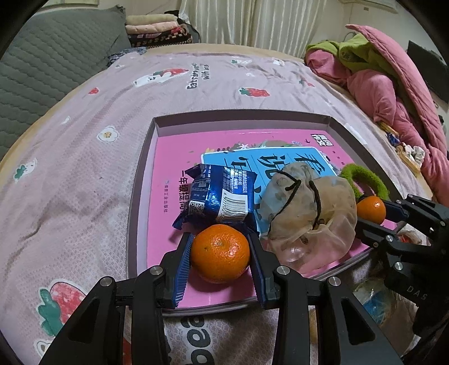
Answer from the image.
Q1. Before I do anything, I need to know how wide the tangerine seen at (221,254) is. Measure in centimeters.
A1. 3.6 centimeters

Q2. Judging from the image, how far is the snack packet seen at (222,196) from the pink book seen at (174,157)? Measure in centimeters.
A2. 10.0 centimeters

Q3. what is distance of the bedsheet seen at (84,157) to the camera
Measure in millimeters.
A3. 181 millimeters

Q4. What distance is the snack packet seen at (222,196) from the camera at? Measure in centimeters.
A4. 12.8 centimeters

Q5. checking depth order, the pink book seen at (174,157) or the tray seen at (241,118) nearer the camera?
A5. The pink book

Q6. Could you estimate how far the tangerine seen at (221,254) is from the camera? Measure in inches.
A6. 3.7 inches

